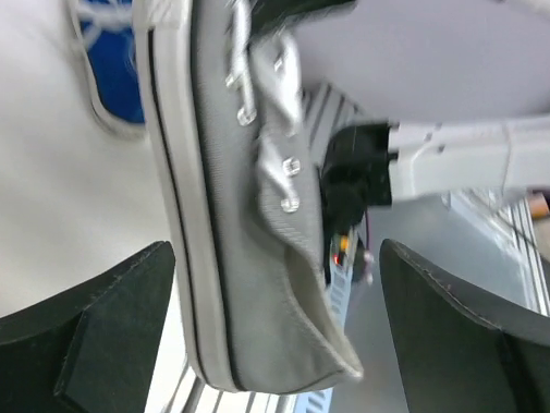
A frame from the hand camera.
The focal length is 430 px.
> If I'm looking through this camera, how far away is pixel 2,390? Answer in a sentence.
Pixel 2,390 appears at a camera distance of 5.9 cm.
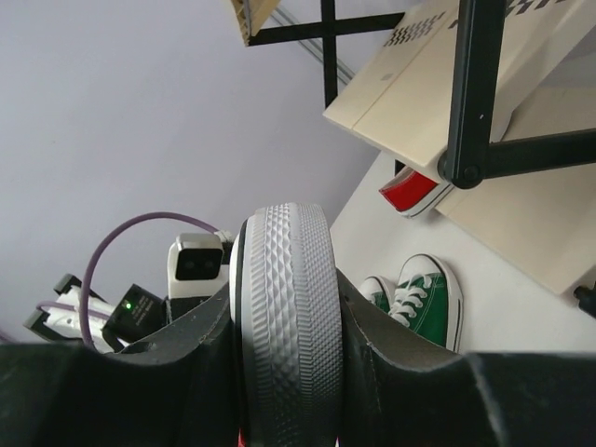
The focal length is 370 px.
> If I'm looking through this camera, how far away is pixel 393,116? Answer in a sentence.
Pixel 393,116 appears at a camera distance of 39.5 cm.
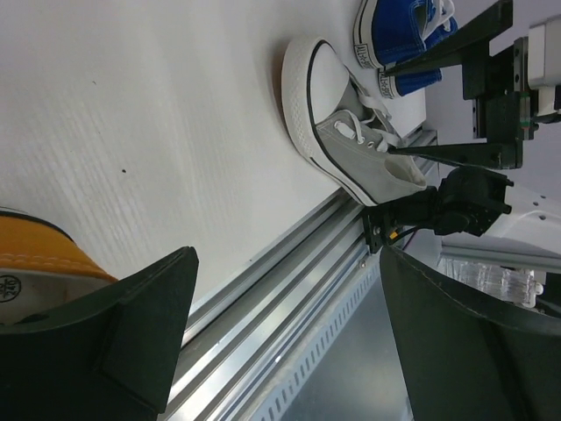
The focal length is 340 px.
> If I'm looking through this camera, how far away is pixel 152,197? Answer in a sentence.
Pixel 152,197 appears at a camera distance of 21.2 cm.
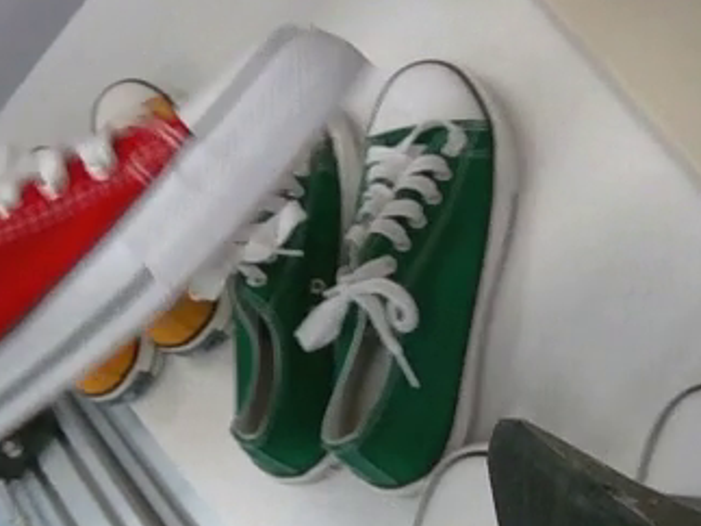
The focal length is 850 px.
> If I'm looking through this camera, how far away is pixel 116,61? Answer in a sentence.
Pixel 116,61 appears at a camera distance of 74.5 cm.
